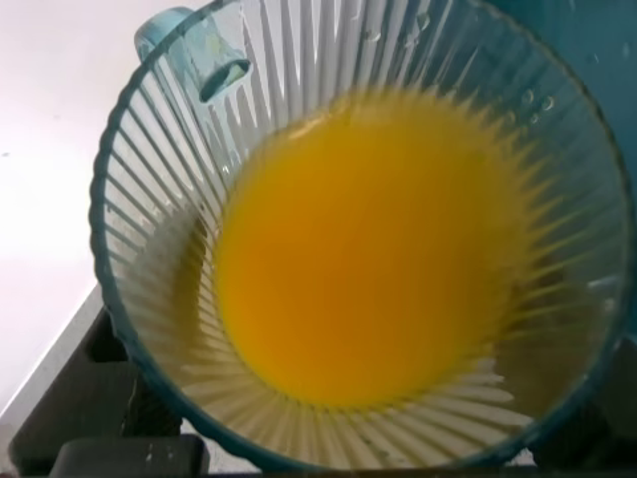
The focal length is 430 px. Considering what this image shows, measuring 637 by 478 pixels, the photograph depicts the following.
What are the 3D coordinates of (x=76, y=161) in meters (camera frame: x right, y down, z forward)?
(-0.208, -0.067, 0.357)

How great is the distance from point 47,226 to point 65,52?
0.205 meters

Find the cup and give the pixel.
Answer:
(362, 233)

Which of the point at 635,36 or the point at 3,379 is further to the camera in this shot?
the point at 3,379

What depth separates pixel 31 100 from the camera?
29.2 centimetres

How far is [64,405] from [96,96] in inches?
12.03

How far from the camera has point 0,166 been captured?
12.94 inches

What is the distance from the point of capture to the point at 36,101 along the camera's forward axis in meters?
0.294

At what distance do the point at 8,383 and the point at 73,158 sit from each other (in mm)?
578

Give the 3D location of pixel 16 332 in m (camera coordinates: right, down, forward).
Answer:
(-0.418, 0.130, 0.572)

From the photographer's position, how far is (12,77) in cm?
27.1

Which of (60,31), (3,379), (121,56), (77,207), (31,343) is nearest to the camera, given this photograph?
(60,31)

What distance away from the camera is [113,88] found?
312 millimetres

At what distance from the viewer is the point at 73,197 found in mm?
393

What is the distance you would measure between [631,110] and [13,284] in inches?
22.65

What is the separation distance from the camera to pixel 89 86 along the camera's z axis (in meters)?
0.302

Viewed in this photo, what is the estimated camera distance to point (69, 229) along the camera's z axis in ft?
1.415

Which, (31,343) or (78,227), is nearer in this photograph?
(78,227)
